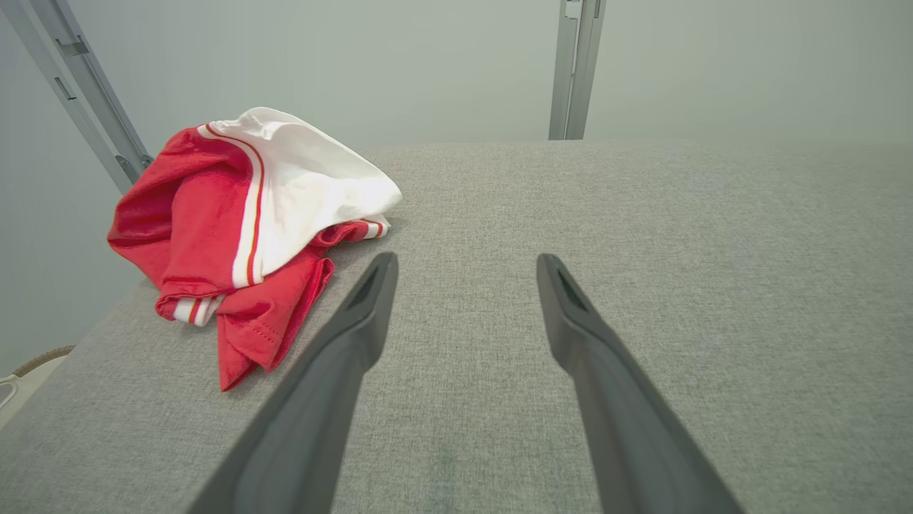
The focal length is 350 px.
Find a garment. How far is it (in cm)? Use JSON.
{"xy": [252, 193], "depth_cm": 26.5}
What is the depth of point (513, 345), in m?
0.193
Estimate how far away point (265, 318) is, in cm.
18.6
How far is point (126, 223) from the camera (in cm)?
25.1
